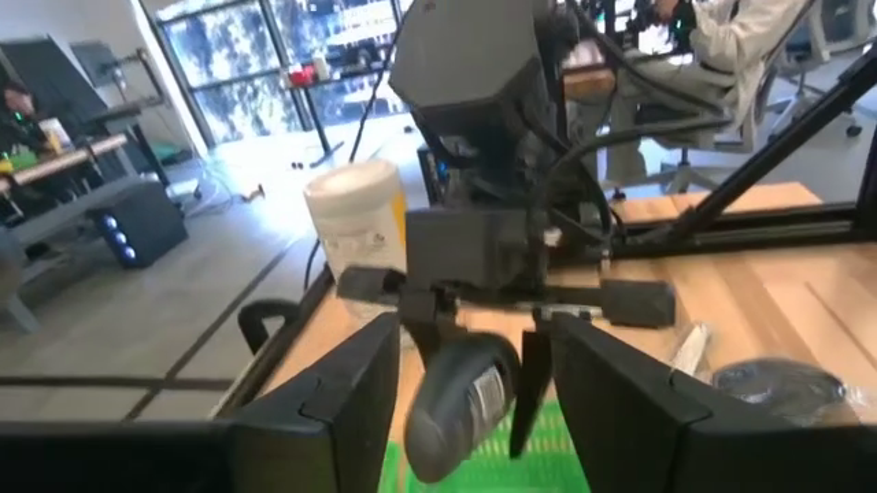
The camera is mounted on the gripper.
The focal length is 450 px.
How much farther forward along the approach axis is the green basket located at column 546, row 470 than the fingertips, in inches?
7.3 inches

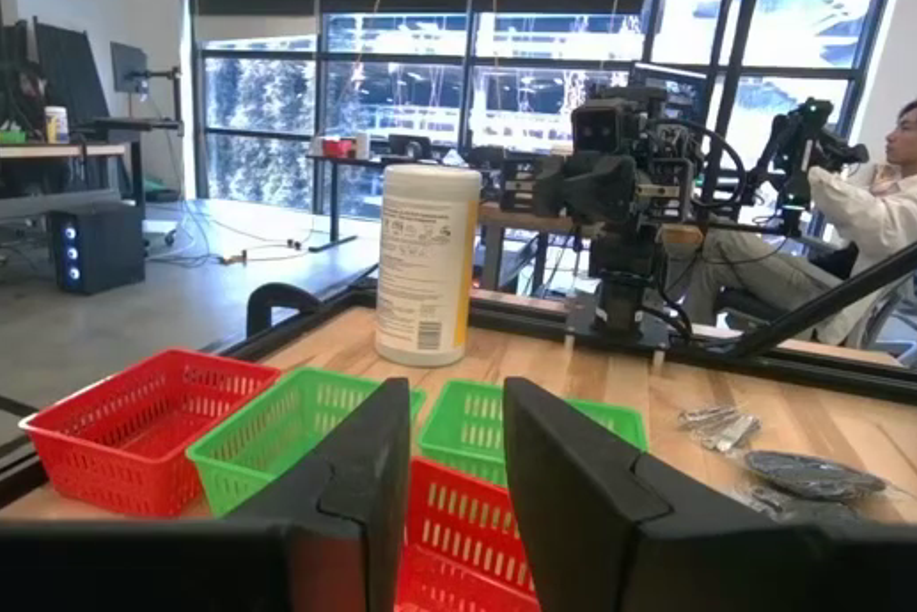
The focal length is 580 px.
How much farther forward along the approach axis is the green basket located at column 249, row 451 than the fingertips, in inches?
10.0 inches

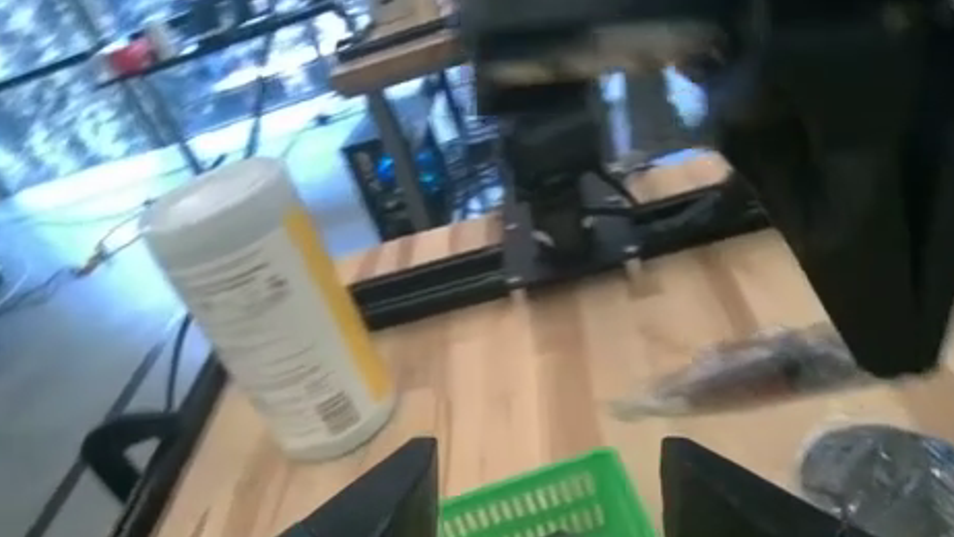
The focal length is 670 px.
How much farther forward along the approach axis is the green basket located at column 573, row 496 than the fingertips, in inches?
9.1 inches

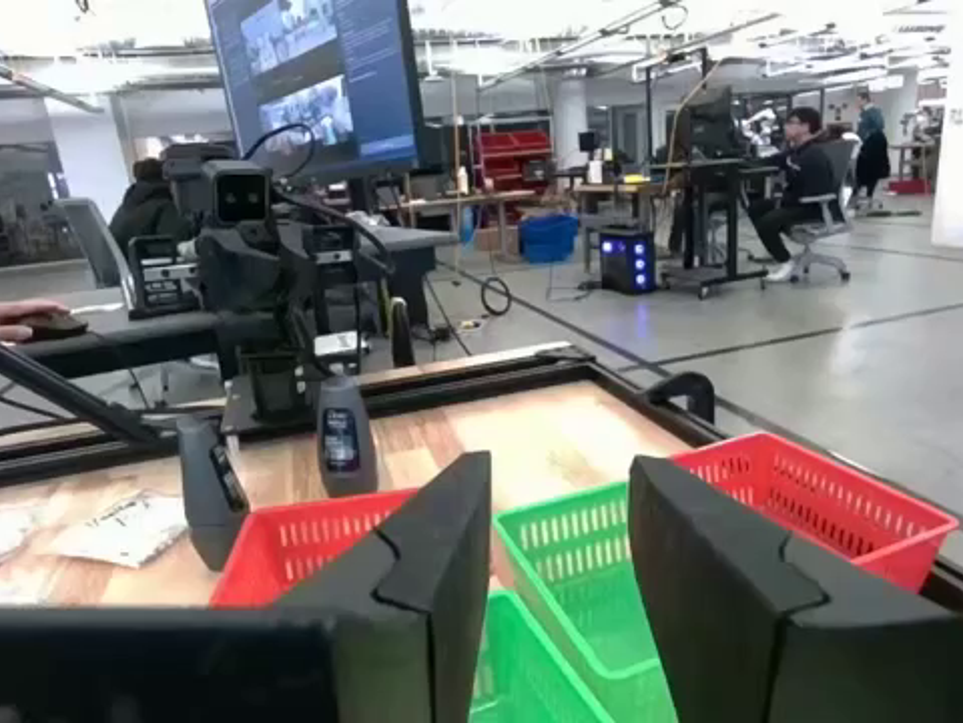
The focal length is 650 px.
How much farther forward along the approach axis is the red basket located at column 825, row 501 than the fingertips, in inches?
11.1 inches

